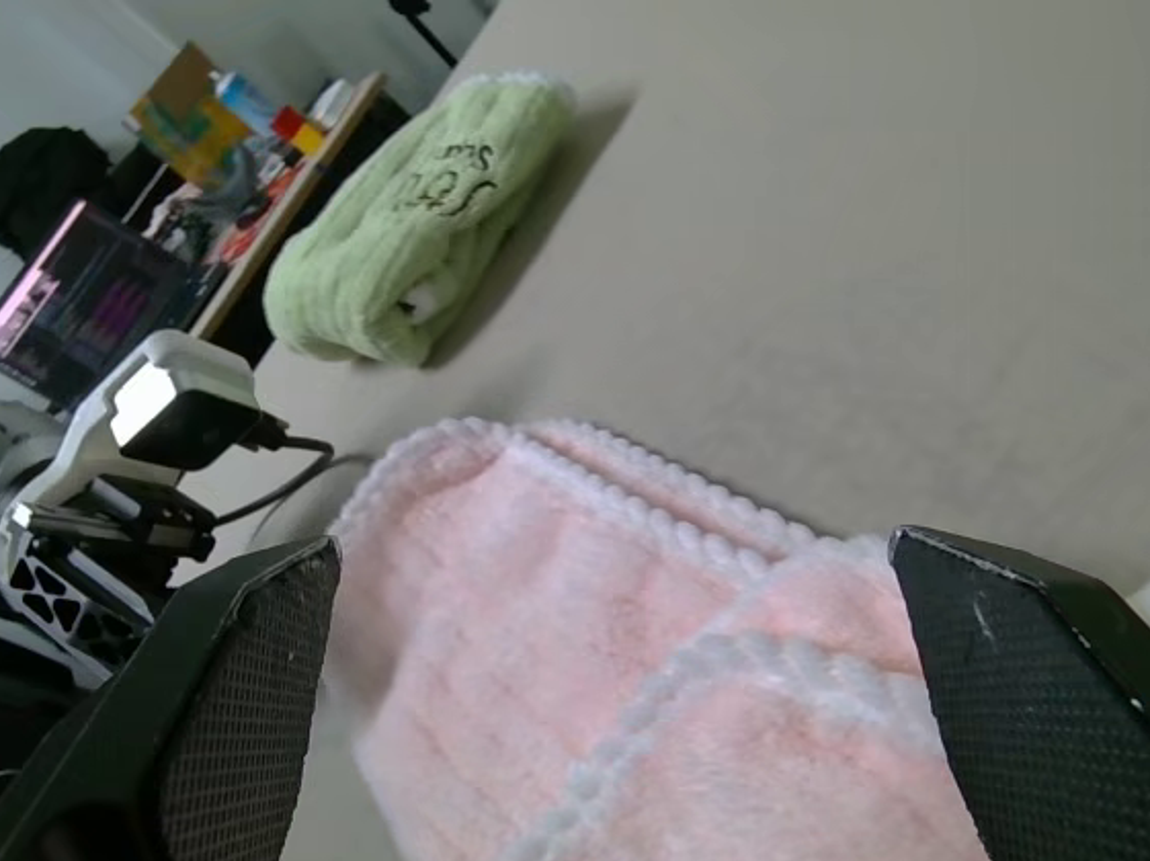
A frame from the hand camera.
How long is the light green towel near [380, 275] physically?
About 0.167m.
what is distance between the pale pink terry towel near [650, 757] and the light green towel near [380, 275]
About 0.263m.
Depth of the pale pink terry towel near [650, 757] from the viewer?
About 0.160m.
